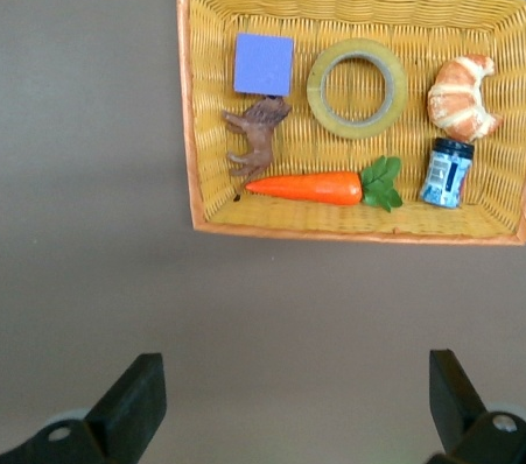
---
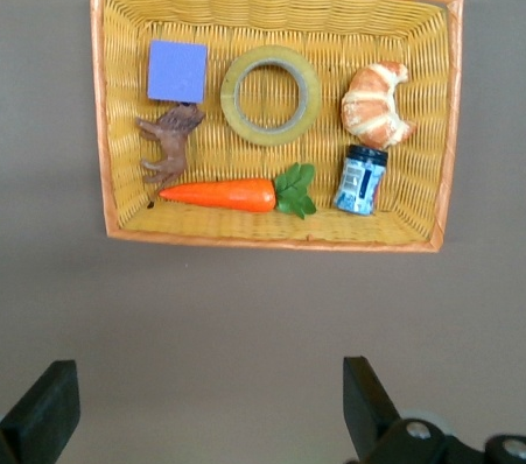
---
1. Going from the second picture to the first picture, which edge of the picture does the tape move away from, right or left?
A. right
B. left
B. left
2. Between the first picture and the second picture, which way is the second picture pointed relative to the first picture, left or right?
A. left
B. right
B. right
